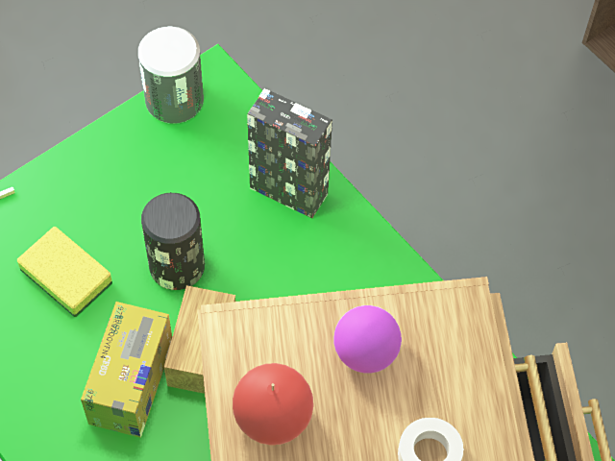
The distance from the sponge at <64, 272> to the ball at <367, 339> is 1.7 feet.
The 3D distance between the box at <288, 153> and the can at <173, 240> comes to 0.6 feet.
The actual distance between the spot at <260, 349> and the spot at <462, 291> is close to 0.7 feet.
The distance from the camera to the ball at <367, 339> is 4.2 feet.
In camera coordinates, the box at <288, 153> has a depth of 5.3 feet.
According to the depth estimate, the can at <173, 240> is 5.2 feet from the camera.
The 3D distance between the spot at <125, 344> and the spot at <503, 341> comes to 1.4 feet.
